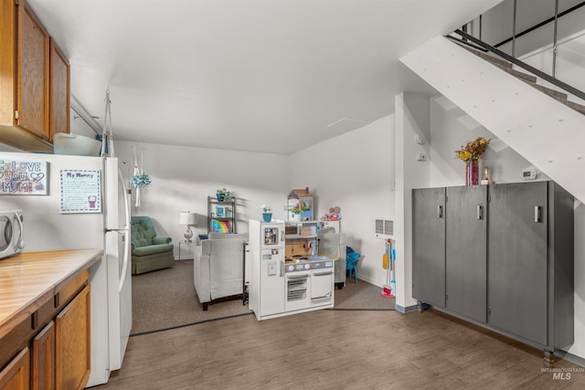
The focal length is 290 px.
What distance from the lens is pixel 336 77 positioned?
3064mm

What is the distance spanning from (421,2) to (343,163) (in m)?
3.71

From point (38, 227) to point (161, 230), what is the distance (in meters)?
4.67

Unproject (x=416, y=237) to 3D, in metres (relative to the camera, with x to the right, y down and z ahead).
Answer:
(1.50, 0.52, 3.46)

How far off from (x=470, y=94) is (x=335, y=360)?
2416 mm

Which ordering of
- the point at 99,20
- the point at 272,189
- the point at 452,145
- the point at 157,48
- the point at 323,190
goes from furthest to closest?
1. the point at 272,189
2. the point at 323,190
3. the point at 452,145
4. the point at 157,48
5. the point at 99,20

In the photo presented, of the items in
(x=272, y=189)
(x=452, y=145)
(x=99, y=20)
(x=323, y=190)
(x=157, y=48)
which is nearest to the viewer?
(x=99, y=20)

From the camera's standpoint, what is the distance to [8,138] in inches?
90.7

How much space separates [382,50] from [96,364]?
3.43 metres

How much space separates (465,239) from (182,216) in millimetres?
5346

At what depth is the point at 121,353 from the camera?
2328 mm

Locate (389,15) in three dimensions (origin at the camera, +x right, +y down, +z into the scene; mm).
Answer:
(709, -1305, 2082)

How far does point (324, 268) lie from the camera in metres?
3.55

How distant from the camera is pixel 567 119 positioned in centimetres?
168

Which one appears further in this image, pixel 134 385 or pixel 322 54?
pixel 322 54

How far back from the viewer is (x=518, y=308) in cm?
247

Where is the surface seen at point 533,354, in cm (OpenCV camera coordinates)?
(212, 141, 252)

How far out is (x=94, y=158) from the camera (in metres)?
2.12

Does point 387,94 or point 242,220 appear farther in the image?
point 242,220

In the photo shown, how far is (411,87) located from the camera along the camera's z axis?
3352mm

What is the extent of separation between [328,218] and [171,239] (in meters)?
3.30

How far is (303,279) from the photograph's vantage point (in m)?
3.46

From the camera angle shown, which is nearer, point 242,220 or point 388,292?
point 388,292
